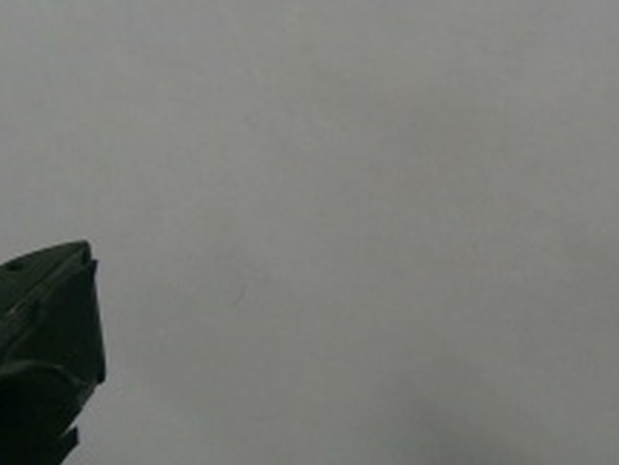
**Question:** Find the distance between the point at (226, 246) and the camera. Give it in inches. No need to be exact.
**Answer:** about 7 in

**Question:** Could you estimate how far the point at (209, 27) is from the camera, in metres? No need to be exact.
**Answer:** about 0.23 m

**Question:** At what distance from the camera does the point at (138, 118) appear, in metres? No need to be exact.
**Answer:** about 0.21 m

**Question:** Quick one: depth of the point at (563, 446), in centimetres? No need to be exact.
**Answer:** about 14 cm

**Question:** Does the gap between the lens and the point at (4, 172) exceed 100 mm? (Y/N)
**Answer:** Y

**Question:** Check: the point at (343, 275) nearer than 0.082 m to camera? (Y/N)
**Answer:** N

